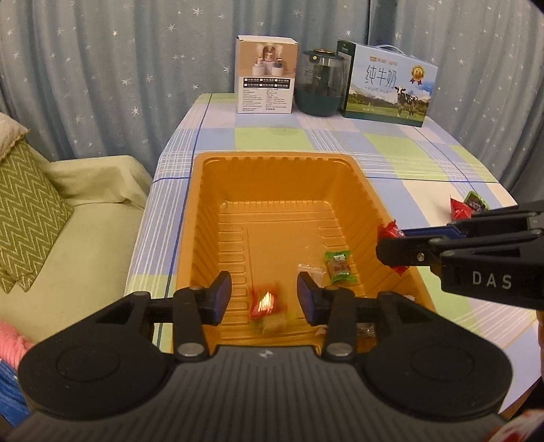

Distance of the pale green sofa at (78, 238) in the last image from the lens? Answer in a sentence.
The camera is separated from the pale green sofa at (78, 238) in the last image by 67.8 centimetres.
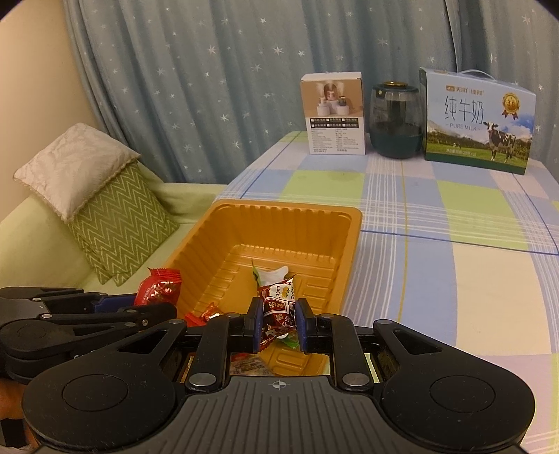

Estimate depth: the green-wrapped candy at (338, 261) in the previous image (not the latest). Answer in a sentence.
Measured from the camera, the green-wrapped candy at (338, 261) in the previous image (not the latest) is 27.0 centimetres away.
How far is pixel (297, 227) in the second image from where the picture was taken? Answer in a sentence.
The camera depth at pixel (297, 227) in the second image is 34.5 centimetres.
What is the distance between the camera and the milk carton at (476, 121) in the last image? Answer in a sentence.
The milk carton at (476, 121) in the last image appears at a camera distance of 38.6 centimetres.
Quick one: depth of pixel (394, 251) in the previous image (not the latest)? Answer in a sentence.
Looking through the camera, pixel (394, 251) in the previous image (not the latest) is about 15.1 centimetres away.
